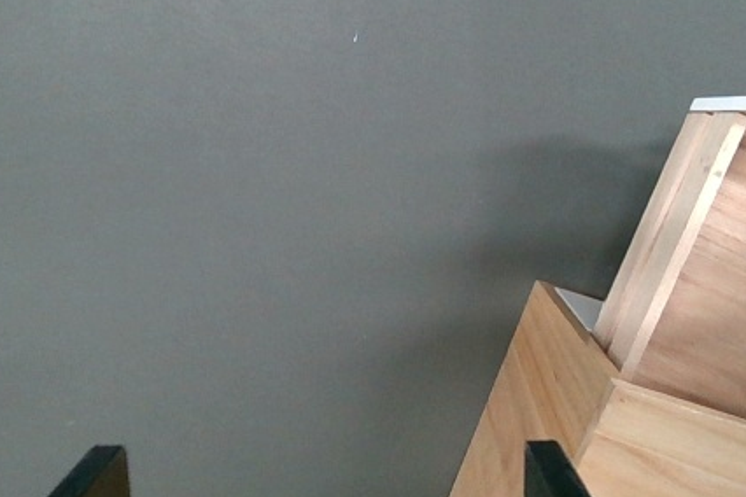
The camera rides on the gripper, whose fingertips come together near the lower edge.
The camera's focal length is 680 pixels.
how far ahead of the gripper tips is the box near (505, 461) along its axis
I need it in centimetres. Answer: 33.8 centimetres.
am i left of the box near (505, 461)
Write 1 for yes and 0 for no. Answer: 1
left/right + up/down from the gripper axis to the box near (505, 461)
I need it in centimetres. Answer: 11.0 centimetres to the right, 14.2 centimetres down.
